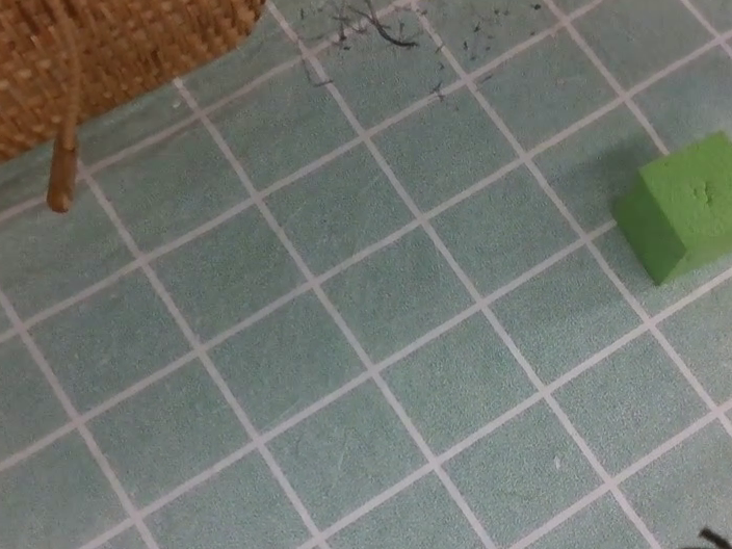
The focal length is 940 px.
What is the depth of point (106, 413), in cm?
33.8
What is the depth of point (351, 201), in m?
0.367
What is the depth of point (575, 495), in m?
0.336
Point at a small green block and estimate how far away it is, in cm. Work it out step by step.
Position in the image: (694, 208)
Opposite edges: (661, 158), (719, 256)
Span in the image = sqrt((719 - 661)^2 + (256 - 158)^2) = 114 px
Real span: about 4.2 cm
Depth = focal length * real span / span in the image = 940 * 4.2 / 114 = 34.6 cm
